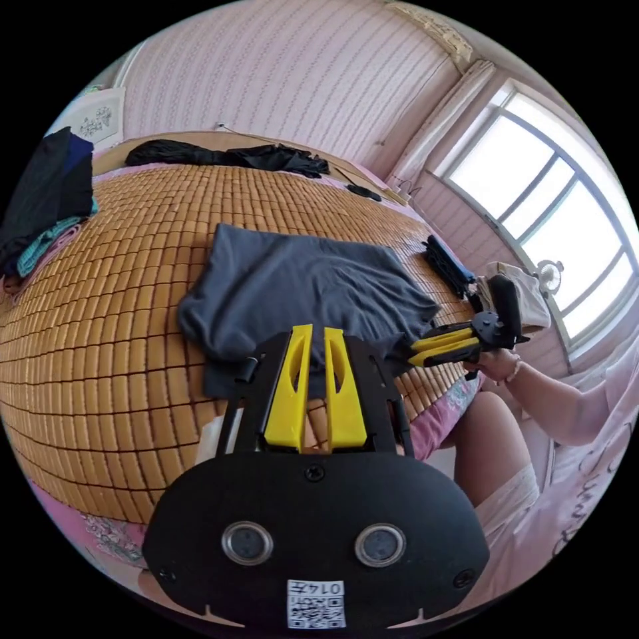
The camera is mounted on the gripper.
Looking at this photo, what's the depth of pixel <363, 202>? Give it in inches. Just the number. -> 27.4
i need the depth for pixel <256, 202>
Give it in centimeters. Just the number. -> 37.5
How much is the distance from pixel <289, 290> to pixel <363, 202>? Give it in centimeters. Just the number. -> 68.1
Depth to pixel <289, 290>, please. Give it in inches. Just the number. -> 10.7
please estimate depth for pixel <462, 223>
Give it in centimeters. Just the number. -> 121.3
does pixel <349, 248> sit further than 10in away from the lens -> Yes.
